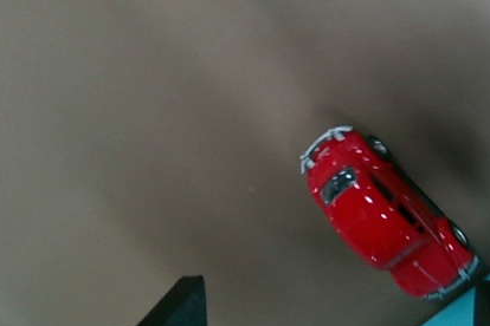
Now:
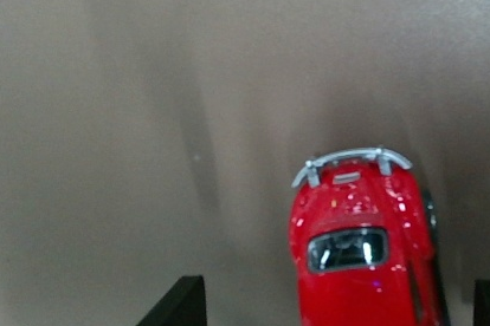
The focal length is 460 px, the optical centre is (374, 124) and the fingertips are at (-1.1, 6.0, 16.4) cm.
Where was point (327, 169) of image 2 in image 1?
[313, 153]
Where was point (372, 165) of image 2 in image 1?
[332, 139]
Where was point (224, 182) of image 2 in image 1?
[271, 196]
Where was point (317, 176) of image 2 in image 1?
[311, 159]
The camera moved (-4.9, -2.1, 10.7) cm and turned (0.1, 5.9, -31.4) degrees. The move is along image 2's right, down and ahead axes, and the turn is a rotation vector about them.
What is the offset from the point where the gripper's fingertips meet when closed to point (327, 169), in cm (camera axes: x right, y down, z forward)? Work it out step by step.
Same point in image 1: (313, 153)
Lens distortion: small
With the camera's turn undone = (313, 153) rotated by (-0.1, -5.9, 31.4) degrees = (260, 105)
Shift in x = 260 - 327 = -67 px
Pixels from centre = 260 - 374 = -114 px
Depth = (focal length × move right - pixels from centre × move ahead) / shift = (460 × (-4.9) - (-114) × 10.7) / (-67) = (-2254 - (-1219.8)) / (-67) = -1034.2 / (-67) = 15.4 cm
Right of the camera = (x - centre x) × depth / focal length = (327 - 374) × 15.4 / 460 = -1.6 cm
Down from the camera = (y - centre y) × depth / focal length = (169 - 124) × 15.4 / 460 = 1.5 cm
Offset = (right, down, depth) - fingertips = (-1.6, 1.5, 15.4) - (-1.1, 6.0, 16.4) = (-0.5, -4.5, -1.0) cm
Would the fingertips close on that exact spot? no
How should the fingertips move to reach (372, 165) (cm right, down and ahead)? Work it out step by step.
Same point in image 1: (332, 139)
Lens distortion: small
With the camera's turn undone = (332, 139) rotated by (-0.1, -5.9, 31.4) degrees = (284, 103)
Shift in x = 284 - 372 = -88 px
Pixels from centre = 284 - 374 = -90 px
Depth = (focal length × move right - pixels from centre × move ahead) / shift = (460 × (-4.9) - (-90) × 10.7) / (-88) = (-2254 - (-963)) / (-88) = -1291 / (-88) = 14.7 cm
Right of the camera = (x - centre x) × depth / focal length = (372 - 374) × 14.7 / 460 = -0.1 cm
Down from the camera = (y - centre y) × depth / focal length = (165 - 124) × 14.7 / 460 = 1.3 cm
Offset = (right, down, depth) - fingertips = (-0.1, 1.3, 14.7) - (-1.1, 6.0, 16.4) = (1.0, -4.7, -1.7) cm
Would the fingertips close on that exact spot? no
